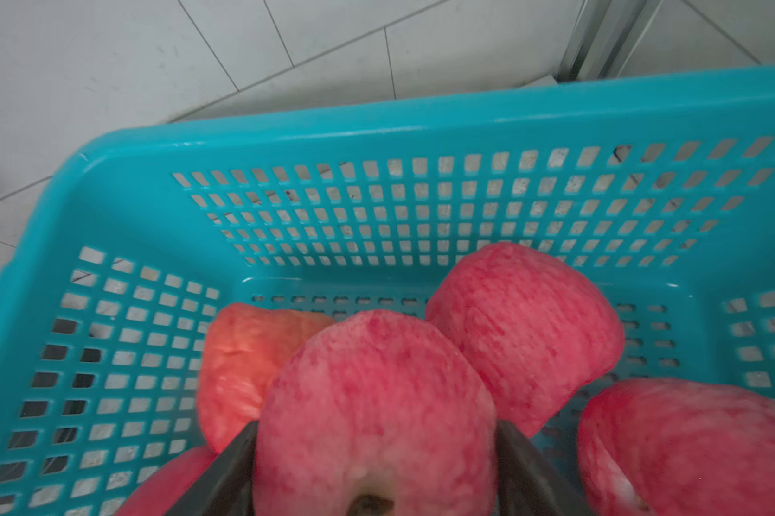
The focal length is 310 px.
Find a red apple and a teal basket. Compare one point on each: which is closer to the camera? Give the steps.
Red apple: pixel (377, 427), depth ≈ 7.2 cm
Teal basket: pixel (667, 182), depth ≈ 13.3 cm
Compare the depths: 7.2 < 13.3
Closer to the camera: red apple
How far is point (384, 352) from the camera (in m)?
0.08
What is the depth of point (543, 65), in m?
0.25
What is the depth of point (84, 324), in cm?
14.6
